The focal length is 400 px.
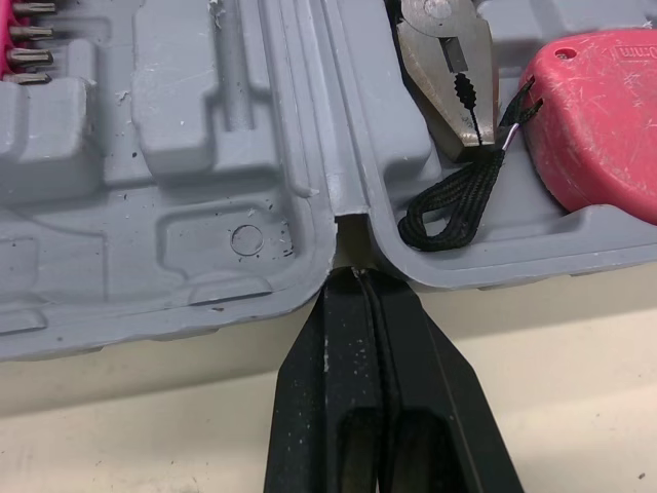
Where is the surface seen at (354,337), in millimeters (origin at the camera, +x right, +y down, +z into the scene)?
(4, 15, 69)

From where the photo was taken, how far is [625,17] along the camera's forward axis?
0.112 metres

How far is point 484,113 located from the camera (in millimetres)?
100

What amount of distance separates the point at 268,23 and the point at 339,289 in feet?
0.231

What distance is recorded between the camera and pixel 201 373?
0.095 m

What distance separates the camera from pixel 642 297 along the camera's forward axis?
0.361 feet

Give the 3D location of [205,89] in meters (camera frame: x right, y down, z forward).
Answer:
(-0.029, -0.039, 0.096)

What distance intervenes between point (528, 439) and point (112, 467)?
97 mm

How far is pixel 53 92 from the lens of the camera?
93mm

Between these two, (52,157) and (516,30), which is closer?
(52,157)

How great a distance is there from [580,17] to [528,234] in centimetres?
6.5

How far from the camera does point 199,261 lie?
0.320 feet

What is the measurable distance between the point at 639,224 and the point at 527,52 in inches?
2.31

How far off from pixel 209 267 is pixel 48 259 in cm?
3.8

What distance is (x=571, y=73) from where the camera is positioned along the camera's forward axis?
0.331ft

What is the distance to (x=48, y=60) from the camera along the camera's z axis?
0.101 metres

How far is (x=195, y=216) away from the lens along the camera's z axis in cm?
10.1

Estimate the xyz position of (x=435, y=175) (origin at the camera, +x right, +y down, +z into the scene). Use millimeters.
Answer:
(28, -20, 105)

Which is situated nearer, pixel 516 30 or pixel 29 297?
pixel 29 297

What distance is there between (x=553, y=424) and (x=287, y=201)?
0.085 m
